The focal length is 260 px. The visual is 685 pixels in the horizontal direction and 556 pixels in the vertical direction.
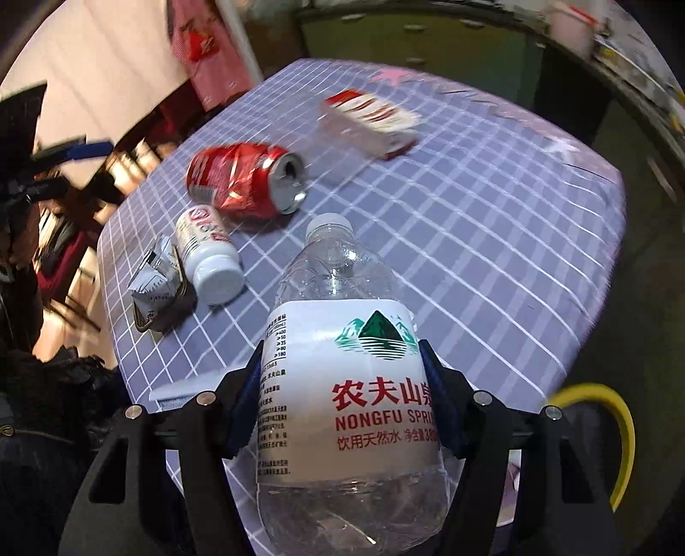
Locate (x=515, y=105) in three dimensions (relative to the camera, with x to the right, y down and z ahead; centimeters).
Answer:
(22.5, -22.8, 22.8)

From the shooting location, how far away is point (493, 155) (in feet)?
0.73

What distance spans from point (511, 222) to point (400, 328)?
0.545ft

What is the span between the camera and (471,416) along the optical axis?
6.6 centimetres

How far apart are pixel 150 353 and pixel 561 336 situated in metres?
0.34

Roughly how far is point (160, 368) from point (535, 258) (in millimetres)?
326

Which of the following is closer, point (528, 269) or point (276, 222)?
point (528, 269)

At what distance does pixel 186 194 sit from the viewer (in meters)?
0.28

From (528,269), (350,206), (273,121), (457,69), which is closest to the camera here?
(528,269)

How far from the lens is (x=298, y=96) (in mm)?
348

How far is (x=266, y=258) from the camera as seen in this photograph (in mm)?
212

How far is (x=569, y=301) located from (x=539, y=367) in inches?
2.38

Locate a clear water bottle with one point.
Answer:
(346,397)

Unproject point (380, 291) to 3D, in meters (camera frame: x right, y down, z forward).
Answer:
(0.016, 0.004, 0.109)

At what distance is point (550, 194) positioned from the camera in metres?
0.19

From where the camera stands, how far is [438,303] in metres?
0.17

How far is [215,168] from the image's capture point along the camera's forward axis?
199 millimetres

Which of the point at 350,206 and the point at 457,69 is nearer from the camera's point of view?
the point at 350,206
